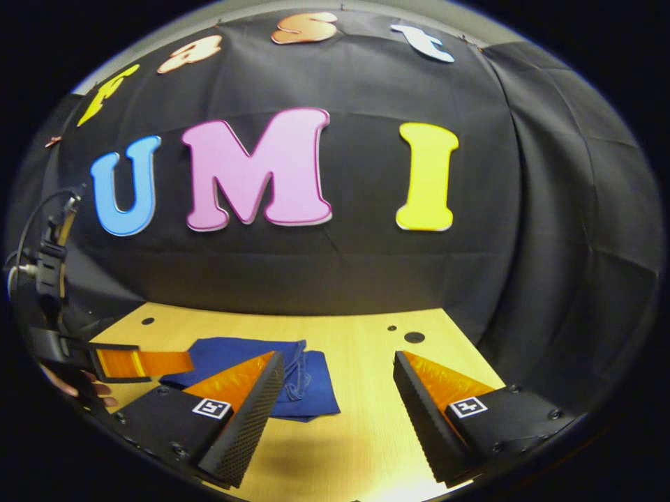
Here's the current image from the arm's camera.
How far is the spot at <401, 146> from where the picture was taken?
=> 459 mm
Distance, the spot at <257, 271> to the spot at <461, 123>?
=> 735 mm
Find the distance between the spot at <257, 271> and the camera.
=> 553 mm
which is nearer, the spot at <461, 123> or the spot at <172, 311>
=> the spot at <461, 123>
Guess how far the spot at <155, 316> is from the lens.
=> 569 mm
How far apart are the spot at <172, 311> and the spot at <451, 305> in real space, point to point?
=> 962 mm
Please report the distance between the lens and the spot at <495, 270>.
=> 588 mm
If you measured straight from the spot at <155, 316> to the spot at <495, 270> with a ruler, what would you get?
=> 1174 mm
